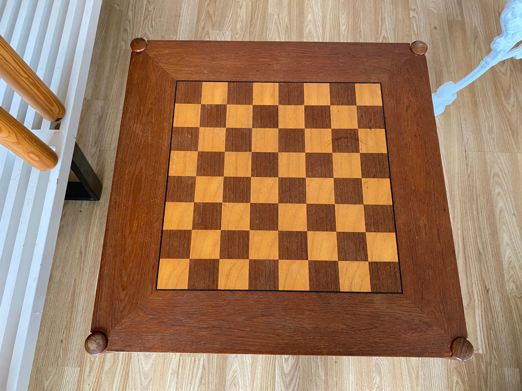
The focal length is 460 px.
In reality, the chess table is 59.4 centimetres wide.
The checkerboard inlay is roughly 39.5 centimetres across.
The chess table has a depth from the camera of 80.8 centimetres.
